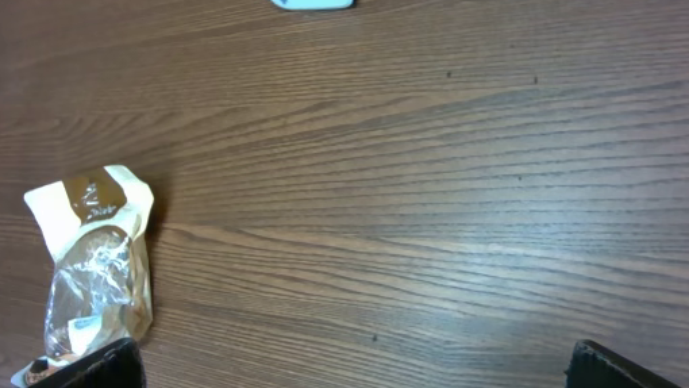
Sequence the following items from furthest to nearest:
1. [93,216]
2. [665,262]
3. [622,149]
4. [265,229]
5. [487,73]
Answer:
[93,216]
[265,229]
[487,73]
[622,149]
[665,262]

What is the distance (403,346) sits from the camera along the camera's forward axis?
13.02 inches

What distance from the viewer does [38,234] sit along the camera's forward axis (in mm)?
521

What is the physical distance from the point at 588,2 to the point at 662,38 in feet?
0.192

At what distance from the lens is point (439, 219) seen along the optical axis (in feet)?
1.112

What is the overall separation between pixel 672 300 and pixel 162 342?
1.368 ft

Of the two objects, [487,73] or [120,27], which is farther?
[120,27]

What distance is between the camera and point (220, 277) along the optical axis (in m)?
0.408

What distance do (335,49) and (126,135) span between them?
0.261 meters

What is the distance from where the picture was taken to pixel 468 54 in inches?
14.05

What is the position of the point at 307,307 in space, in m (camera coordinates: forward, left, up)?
(0.368, 0.031, -0.096)

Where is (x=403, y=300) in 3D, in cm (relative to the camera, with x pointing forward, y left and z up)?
(33.8, -4.6, -8.3)

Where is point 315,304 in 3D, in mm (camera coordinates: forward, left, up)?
(366, 24, -93)

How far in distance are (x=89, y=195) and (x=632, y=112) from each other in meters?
0.482

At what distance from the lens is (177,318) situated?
1.370 ft

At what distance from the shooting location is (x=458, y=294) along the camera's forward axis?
32.3 cm

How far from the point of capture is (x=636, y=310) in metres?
0.277

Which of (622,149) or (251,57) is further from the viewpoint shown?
(251,57)

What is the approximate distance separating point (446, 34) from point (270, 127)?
178 mm

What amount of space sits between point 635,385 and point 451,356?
0.261 meters

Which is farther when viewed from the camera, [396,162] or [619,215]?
[396,162]

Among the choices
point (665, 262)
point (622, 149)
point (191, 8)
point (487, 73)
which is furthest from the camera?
point (191, 8)

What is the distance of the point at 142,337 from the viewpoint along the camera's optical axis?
0.429 metres
